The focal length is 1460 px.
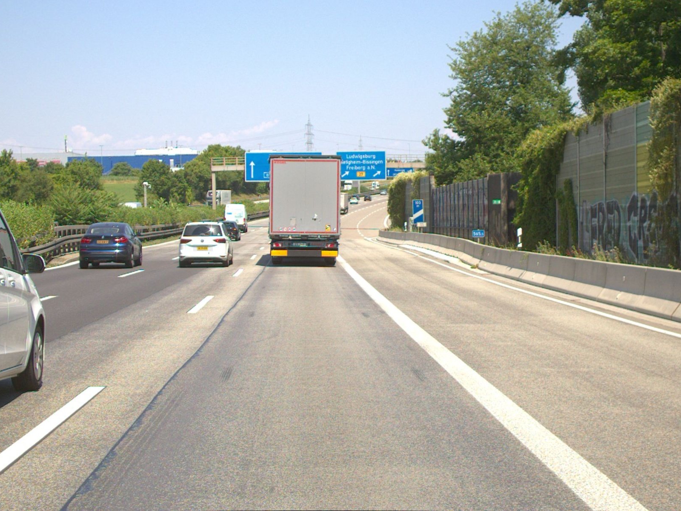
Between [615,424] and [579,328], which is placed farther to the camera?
[579,328]

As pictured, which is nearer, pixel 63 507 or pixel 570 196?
pixel 63 507

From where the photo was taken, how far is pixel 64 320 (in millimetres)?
22867

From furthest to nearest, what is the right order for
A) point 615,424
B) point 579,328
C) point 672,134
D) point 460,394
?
point 672,134 → point 579,328 → point 460,394 → point 615,424

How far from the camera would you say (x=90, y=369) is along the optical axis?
15.3m

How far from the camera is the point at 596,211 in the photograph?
147 ft

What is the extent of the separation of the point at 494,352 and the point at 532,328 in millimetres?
4052

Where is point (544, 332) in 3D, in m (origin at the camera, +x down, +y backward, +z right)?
(1.10, -20.98, 2.92)

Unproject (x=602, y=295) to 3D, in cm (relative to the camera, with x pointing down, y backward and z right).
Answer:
(86, -3166, 566)

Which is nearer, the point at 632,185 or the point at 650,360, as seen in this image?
the point at 650,360

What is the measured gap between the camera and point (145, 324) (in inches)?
869

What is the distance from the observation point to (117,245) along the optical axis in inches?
1936

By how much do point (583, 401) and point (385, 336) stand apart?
7152 millimetres

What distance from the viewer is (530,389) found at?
13.8 meters

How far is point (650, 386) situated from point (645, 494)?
5.93m

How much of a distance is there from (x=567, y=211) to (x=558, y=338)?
29.8 meters

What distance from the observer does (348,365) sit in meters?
15.9

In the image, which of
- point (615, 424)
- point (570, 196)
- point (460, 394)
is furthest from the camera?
point (570, 196)

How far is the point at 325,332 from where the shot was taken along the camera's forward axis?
2059cm

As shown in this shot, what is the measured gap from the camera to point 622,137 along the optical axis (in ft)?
133

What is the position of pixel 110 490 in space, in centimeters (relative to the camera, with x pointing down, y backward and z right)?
(135, -839, -133)

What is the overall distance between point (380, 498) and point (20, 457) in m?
2.62

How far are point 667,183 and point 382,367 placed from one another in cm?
1896
